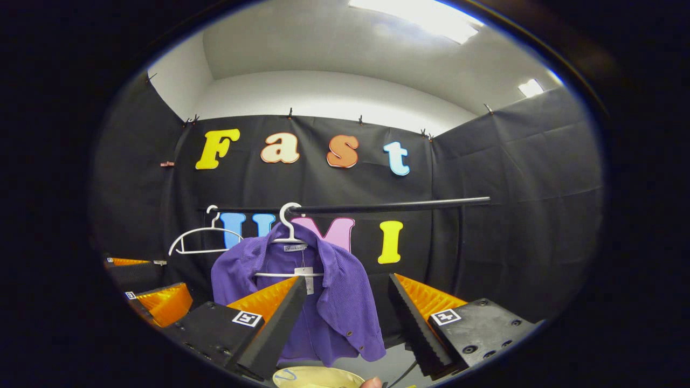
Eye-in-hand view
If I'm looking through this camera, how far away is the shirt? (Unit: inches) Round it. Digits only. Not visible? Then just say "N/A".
12

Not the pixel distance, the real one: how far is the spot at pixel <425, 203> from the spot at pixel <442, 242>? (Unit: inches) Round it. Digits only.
38

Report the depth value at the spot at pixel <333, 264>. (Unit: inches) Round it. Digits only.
14

